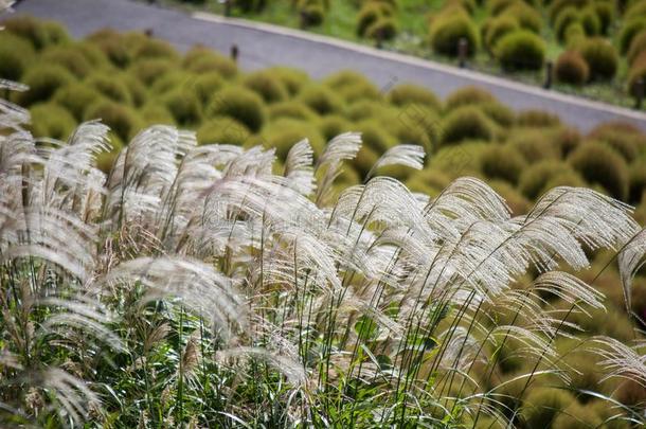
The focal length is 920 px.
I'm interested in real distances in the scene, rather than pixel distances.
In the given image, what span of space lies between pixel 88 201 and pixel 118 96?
6733 mm

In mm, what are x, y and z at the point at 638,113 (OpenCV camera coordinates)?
(4577, -1462, 13320)

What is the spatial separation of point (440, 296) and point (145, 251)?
168cm

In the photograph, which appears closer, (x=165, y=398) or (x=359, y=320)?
(x=165, y=398)

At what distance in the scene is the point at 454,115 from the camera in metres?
11.2

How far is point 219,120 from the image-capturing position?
10828 mm

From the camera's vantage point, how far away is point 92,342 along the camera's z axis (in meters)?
3.86

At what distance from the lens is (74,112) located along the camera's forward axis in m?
10.5

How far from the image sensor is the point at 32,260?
4121 mm

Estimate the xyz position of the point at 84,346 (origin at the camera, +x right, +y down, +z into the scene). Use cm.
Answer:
(-102, 57, 391)

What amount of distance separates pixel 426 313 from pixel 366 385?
0.46m

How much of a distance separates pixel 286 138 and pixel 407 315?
578 centimetres

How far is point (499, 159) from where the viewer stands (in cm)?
988

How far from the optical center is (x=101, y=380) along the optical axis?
3990 millimetres

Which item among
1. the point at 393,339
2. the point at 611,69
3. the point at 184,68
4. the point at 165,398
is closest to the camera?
the point at 165,398

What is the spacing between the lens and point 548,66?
14.5 m

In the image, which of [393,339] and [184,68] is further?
[184,68]

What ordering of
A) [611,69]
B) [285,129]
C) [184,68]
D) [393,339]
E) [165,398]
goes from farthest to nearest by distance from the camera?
[611,69], [184,68], [285,129], [393,339], [165,398]

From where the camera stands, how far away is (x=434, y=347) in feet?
14.1

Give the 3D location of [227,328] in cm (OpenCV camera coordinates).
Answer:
(-31, 37, 297)

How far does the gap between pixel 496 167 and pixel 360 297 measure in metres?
5.82

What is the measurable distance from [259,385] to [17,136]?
165 cm

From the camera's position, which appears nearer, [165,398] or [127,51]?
[165,398]
